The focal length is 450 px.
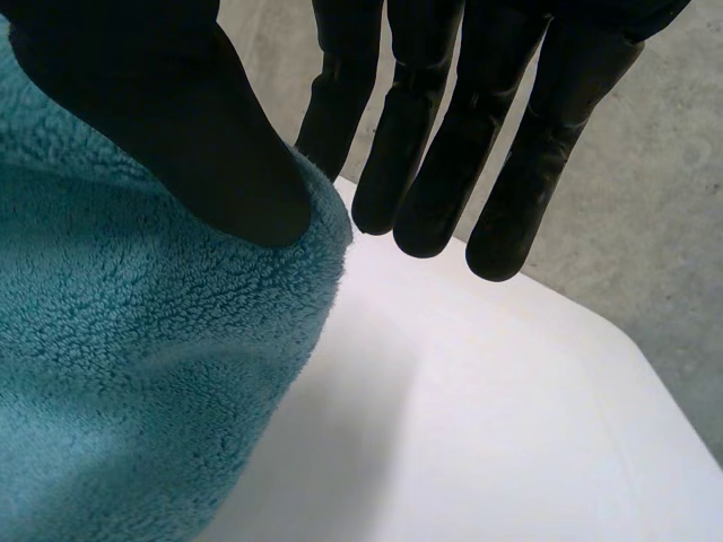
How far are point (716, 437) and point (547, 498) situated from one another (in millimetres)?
593

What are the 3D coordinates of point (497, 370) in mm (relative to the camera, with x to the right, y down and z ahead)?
(110, 82, 350)

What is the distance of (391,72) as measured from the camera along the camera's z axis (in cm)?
57.8

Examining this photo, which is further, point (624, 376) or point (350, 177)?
point (350, 177)

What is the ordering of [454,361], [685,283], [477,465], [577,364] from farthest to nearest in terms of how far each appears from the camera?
[685,283] → [577,364] → [454,361] → [477,465]

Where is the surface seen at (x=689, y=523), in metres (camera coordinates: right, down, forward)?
(0.217, 0.168, 0.289)

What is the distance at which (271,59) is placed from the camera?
24.05 inches

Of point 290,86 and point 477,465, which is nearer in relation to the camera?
point 477,465

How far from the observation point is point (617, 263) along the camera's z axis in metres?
0.597

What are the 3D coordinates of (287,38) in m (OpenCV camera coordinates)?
(-0.094, -0.308, 0.597)

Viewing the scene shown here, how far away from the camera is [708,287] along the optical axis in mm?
580

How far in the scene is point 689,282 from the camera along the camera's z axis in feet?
1.914

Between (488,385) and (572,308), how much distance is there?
0.334 m

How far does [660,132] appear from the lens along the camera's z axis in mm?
533

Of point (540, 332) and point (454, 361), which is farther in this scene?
point (540, 332)

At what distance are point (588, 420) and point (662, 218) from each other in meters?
0.354

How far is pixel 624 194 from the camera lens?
566 mm

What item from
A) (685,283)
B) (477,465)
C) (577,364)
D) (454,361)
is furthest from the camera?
(685,283)

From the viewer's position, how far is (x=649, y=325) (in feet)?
2.015

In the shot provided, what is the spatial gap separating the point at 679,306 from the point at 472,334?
39.4cm

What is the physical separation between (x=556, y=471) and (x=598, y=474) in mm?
41

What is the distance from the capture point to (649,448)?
13.84 inches

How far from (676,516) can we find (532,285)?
0.349 metres
